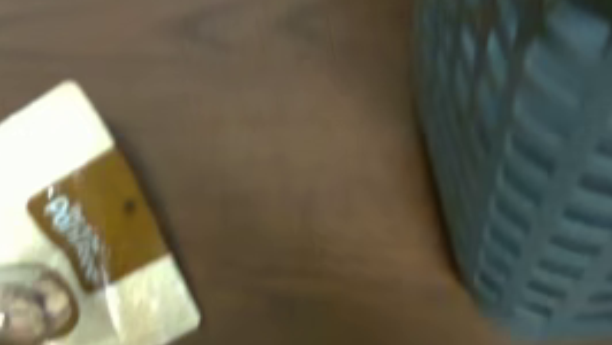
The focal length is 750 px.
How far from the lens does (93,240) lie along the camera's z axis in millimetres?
413

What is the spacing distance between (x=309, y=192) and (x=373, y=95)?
3.82 inches

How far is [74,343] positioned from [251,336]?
103mm

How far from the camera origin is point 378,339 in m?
0.43

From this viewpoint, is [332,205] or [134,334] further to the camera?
[332,205]

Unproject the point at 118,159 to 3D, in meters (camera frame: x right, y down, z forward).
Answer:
(-0.106, -0.007, 0.413)

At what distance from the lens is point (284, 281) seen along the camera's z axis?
0.45 m

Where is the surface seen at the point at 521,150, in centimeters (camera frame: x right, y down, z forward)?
(8.2, -0.7, 31.1)

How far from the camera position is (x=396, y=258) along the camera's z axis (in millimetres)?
467

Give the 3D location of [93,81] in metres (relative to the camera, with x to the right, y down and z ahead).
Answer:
(-0.162, -0.069, 0.559)

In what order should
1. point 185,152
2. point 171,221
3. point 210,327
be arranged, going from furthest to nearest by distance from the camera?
point 185,152 > point 171,221 > point 210,327

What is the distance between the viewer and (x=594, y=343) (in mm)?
436

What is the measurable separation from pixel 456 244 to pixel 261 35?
24.2 cm

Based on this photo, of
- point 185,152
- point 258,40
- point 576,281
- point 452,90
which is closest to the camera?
point 576,281

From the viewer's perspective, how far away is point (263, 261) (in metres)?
0.46

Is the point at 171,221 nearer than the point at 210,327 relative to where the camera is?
No

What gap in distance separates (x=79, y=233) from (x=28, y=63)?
0.22 m

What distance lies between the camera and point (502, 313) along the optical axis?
0.42 metres

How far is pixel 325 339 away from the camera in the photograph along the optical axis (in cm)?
43.1

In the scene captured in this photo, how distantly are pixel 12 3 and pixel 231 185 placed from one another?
27.5 centimetres

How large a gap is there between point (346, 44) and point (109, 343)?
11.55 inches

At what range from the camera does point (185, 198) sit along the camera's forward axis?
0.49 m
